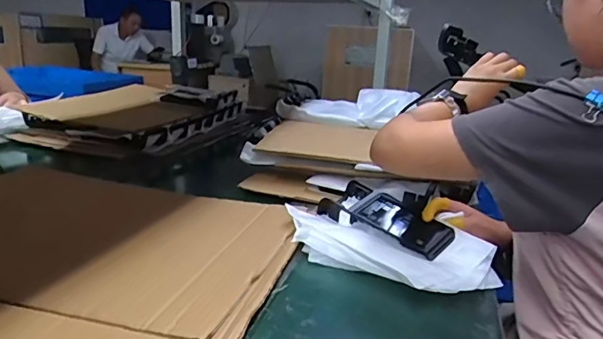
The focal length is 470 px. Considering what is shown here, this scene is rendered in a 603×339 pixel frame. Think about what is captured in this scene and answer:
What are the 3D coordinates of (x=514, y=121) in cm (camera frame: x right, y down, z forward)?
(24.0, -5.4, 53.4)

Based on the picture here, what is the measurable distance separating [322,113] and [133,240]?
634 millimetres

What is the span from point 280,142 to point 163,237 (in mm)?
382

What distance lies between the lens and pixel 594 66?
714mm

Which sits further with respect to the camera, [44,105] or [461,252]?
[44,105]

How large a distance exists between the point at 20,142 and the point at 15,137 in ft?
0.104

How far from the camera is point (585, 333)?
578mm

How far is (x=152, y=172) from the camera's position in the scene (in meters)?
1.154

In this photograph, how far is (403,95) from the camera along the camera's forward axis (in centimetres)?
137.7

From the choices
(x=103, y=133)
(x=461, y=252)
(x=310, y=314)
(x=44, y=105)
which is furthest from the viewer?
(x=44, y=105)

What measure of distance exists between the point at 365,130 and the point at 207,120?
496 mm

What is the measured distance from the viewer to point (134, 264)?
0.773 m

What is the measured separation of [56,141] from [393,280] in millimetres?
984

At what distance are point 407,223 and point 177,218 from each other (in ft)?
1.243

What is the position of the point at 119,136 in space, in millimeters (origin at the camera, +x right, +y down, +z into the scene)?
(-449, -81, 1166)

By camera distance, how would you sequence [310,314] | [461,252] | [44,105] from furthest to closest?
[44,105] > [461,252] > [310,314]

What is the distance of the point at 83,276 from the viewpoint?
0.743 meters

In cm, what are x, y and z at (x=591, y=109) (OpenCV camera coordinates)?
(30.2, -6.3, 49.3)

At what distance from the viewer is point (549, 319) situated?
62.2 centimetres

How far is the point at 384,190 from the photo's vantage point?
2.977 feet

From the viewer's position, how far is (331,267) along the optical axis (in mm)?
637

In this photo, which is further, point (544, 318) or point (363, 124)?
point (363, 124)
